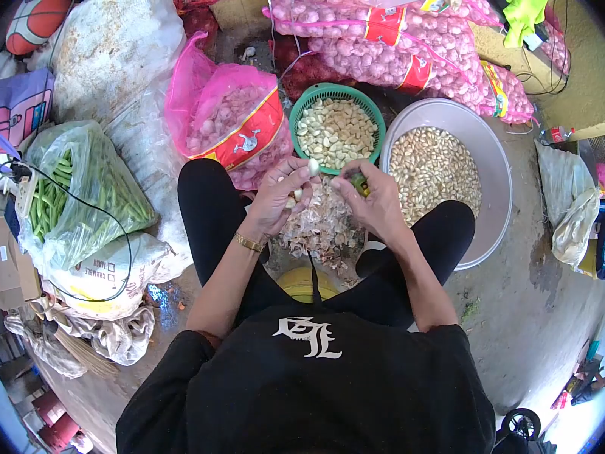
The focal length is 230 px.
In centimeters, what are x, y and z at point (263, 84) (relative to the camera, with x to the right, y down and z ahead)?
(-9.9, -36.2, 51.1)

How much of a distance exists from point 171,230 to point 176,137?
24.5 centimetres

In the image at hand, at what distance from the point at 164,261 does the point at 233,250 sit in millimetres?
405

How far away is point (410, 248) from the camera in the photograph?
310 mm

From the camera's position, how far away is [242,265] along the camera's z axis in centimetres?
34.4

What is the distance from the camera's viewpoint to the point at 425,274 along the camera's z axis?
1.034ft

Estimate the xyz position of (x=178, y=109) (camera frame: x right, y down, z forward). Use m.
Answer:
(-0.307, -0.292, 0.471)

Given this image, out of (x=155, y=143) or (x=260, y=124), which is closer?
(x=155, y=143)

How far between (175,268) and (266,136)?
485 mm

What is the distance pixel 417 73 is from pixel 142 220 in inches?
36.03

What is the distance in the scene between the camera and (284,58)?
0.685 metres

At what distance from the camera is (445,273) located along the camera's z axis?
0.407 m

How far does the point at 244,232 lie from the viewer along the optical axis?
34.3cm

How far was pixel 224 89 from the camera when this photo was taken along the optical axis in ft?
1.721

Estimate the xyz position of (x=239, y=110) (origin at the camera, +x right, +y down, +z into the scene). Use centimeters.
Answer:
(-16.4, -30.6, 54.3)

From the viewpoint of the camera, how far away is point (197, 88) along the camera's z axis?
19.04 inches

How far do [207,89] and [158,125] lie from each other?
174 millimetres

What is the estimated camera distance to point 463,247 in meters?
0.385

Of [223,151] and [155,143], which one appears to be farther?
[223,151]

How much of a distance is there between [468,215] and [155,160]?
686 mm
